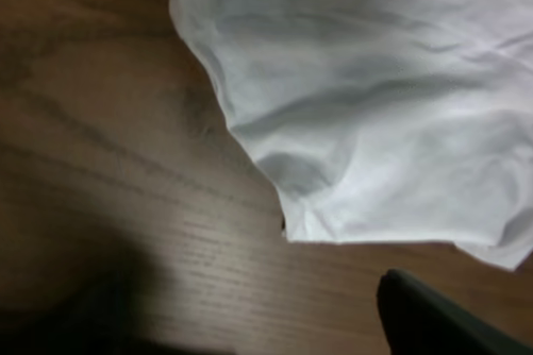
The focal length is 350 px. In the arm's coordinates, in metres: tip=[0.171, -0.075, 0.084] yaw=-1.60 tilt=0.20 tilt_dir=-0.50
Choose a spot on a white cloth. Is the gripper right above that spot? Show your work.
White cloth: pixel (402, 80)
Going straight down, the gripper lands at: (236, 178)
Offset right in the image ~ 0.085 m
Offset up in the image ~ 0.054 m
Image right, in the arm's axes = (cos(yaw), sin(yaw)) = (cos(-1.60), sin(-1.60)) = (-0.029, -1.000)
Image up, in the arm's axes = (-sin(yaw), cos(yaw)) = (1.000, -0.029)
Move = offset right * image right + offset up * image up = 0.085 * (-0.029, -1.000) + 0.054 * (1.000, -0.029) = (0.052, -0.087) m
Goal = tip + move = (0.171, -0.075) + (0.052, -0.087) = (0.223, -0.162) m
Length of the move = sqrt(0.052**2 + (-0.087)**2) = 0.101 m
Lined up (within 0.02 m)? 0.101 >= 0.02, so no
